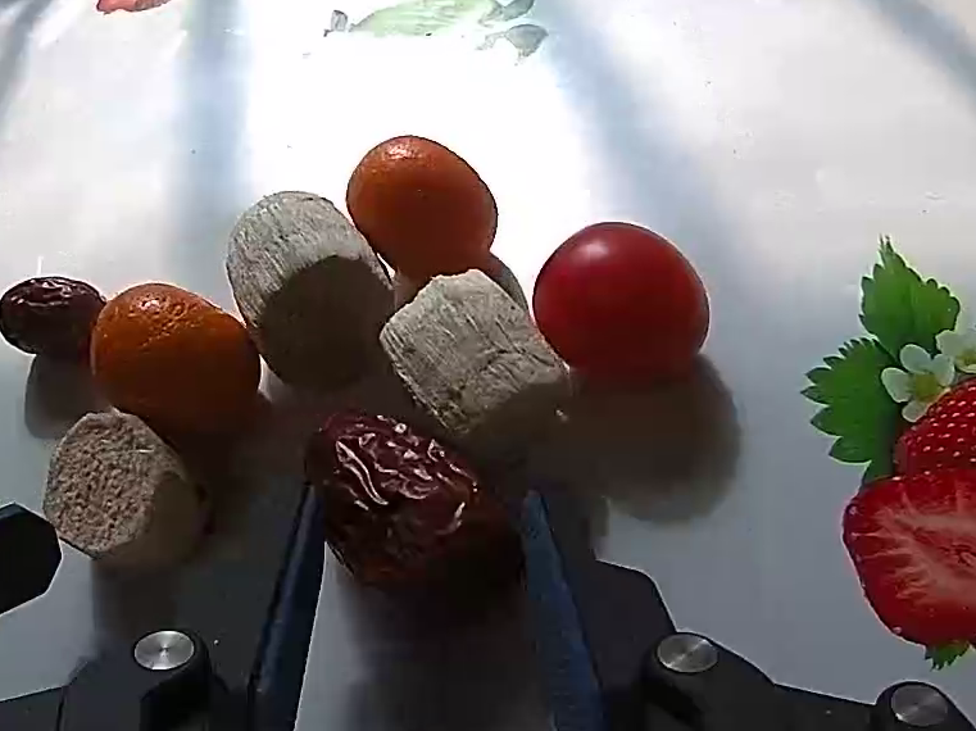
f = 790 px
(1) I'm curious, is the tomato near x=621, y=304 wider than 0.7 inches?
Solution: Yep.
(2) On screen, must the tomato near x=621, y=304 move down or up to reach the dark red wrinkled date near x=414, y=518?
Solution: Down.
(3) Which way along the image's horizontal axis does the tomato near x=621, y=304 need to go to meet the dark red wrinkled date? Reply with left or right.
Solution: Left.
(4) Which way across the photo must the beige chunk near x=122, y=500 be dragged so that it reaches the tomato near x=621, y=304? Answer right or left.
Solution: Right.
